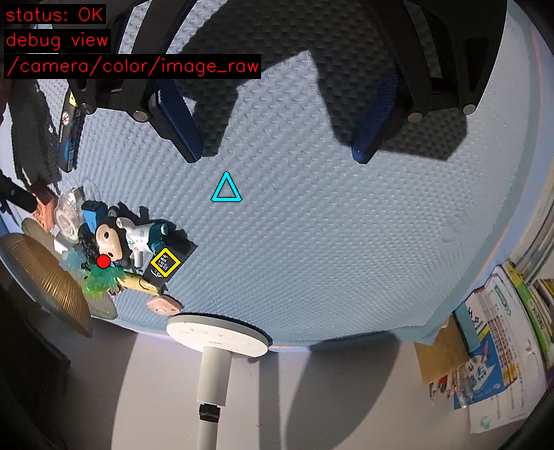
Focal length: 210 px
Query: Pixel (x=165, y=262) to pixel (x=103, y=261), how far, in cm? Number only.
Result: 8.9
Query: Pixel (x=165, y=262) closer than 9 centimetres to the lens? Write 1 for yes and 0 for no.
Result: 0
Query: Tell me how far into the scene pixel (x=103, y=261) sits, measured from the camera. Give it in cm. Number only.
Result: 16.4
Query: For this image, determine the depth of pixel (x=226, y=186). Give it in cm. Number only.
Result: 13.3
